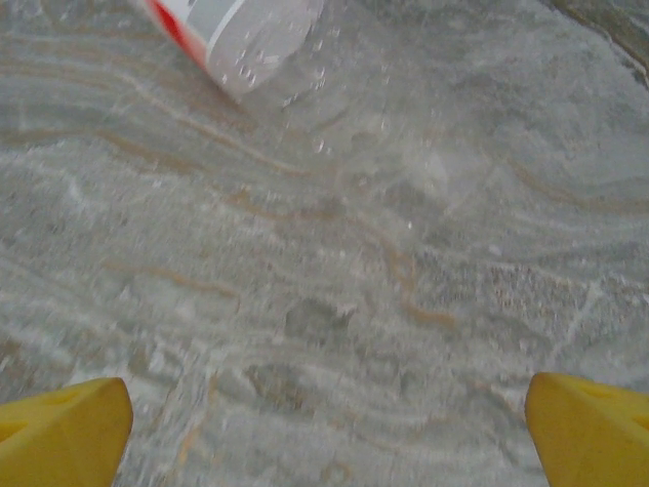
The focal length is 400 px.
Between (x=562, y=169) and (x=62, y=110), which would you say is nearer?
(x=62, y=110)

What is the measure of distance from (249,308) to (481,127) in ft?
0.502

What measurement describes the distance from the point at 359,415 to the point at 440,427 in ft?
0.140

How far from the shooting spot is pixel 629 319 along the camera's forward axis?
215 mm

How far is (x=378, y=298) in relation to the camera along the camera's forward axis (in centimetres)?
20.4

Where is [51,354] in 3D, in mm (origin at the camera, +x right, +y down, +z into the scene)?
(-130, 53, 188)

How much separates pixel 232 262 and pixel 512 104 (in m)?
0.170

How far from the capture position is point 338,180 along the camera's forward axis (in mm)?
204

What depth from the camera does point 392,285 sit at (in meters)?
0.204

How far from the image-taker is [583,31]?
22.0 centimetres

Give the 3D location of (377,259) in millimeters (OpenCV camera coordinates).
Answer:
(27, 8, 204)

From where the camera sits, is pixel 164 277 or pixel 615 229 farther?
pixel 615 229

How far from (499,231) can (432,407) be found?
0.322 feet

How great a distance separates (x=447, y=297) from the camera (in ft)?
0.678

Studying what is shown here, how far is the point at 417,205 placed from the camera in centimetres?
20.7

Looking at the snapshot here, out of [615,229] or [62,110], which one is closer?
[62,110]

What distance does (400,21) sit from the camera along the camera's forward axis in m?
0.211

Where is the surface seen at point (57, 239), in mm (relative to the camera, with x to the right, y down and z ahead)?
(-128, -2, 191)

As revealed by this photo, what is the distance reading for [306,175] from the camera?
0.665 ft

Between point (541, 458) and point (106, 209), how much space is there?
19.8 centimetres

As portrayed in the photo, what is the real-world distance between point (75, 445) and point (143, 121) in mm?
162
